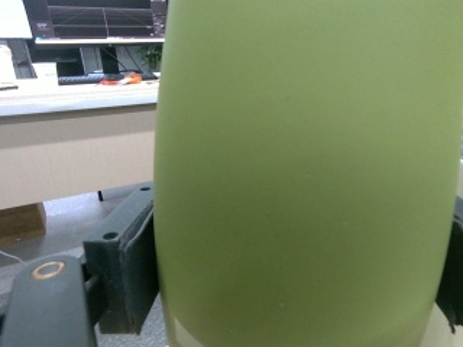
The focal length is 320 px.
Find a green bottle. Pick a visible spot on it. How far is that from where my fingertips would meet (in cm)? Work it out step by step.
Where the fingertips would meet: at (286, 194), depth ≈ 11.4 cm
Green bottle: at (310, 104), depth ≈ 4.9 cm
Ahead = object depth - fingertip depth = 4.9 - 11.4 = -6.5 cm
Right of the fingertips ≈ -0.2 cm
Down from the fingertips ≈ -1.8 cm
Total distance = sqrt(ahead^2 + right^2 + down^2) = sqrt((-6.5)^2 + (-0.2)^2 + (-1.8)^2) = 6.7 cm
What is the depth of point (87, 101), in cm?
115.4
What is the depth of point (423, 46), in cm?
5.0
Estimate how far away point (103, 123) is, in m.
1.228
